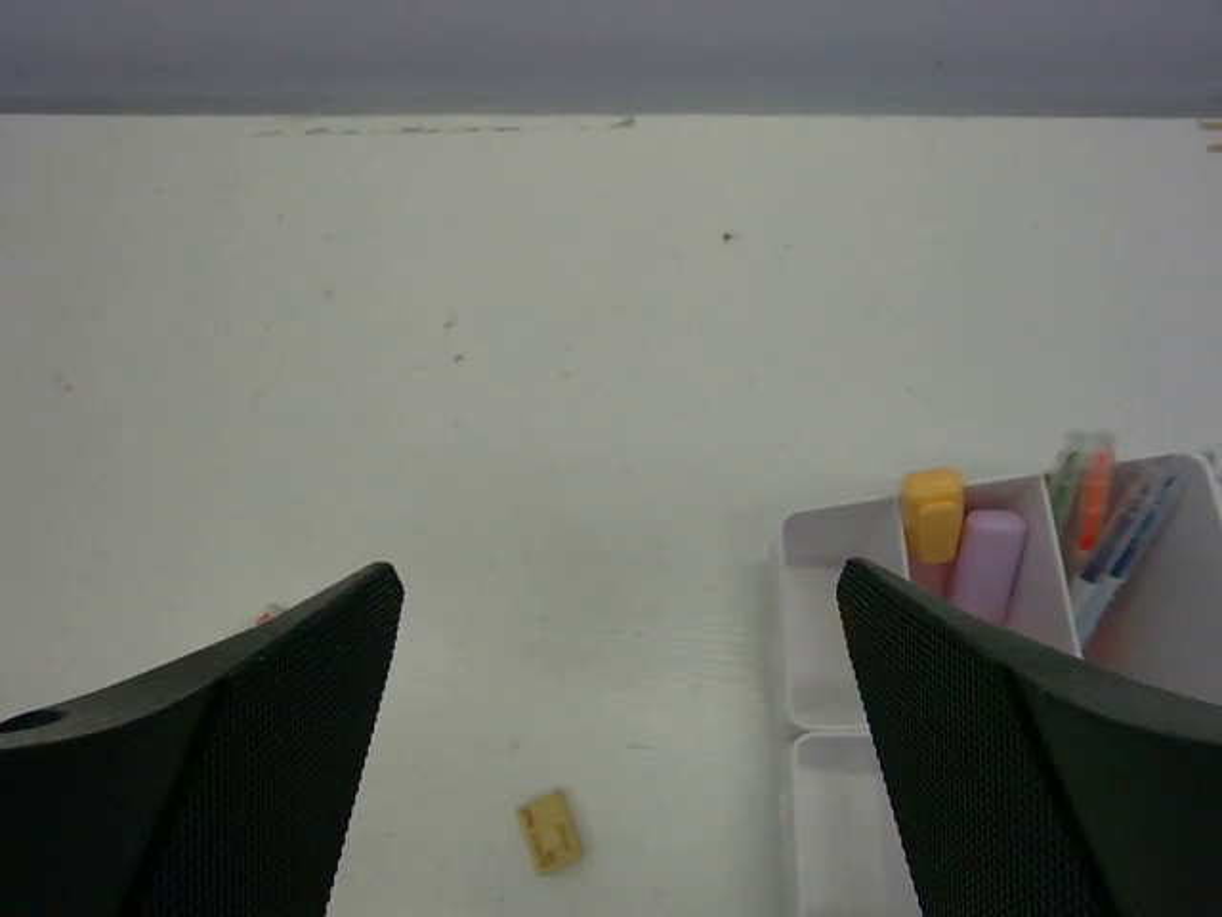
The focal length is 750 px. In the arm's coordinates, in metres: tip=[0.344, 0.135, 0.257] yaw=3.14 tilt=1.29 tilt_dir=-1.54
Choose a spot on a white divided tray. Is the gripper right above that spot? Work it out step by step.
White divided tray: at (1159, 635)
Going straight down, the gripper lands at: (680, 704)
Gap right in the picture ~ 0.190 m
Gap up in the picture ~ 0.012 m
Picture right, in the arm's axes = (cos(yaw), sin(yaw)) = (cos(3.14), sin(3.14)) = (-1.000, 0.002)
Picture up, in the arm's axes = (-sin(yaw), cos(yaw)) = (-0.002, -1.000)
Move = gap right * picture right + gap up * picture up = 0.190 * (-1.000, 0.002) + 0.012 * (-0.002, -1.000) = (-0.190, -0.012) m
Goal = tip + move = (0.344, 0.135) + (-0.190, -0.012) = (0.154, 0.123) m
Length of the move = sqrt((-0.190)**2 + (-0.012)**2) = 0.190 m
Lined up (within 0.02 m)? 0.190 >= 0.02, so no
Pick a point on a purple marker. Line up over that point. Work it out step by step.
Purple marker: at (995, 533)
Going straight down, the gripper lands at: (680, 704)
Gap right in the picture ~ 0.133 m
Gap up in the picture ~ 0.053 m
Picture right, in the arm's axes = (cos(yaw), sin(yaw)) = (cos(3.14), sin(3.14)) = (-1.000, 0.002)
Picture up, in the arm's axes = (-sin(yaw), cos(yaw)) = (-0.002, -1.000)
Move = gap right * picture right + gap up * picture up = 0.133 * (-1.000, 0.002) + 0.053 * (-0.002, -1.000) = (-0.133, -0.053) m
Goal = tip + move = (0.344, 0.135) + (-0.133, -0.053) = (0.211, 0.082) m
Length of the move = sqrt((-0.133)**2 + (-0.053)**2) = 0.143 m
Already lined up (within 0.02 m)? 0.143 >= 0.02, so no
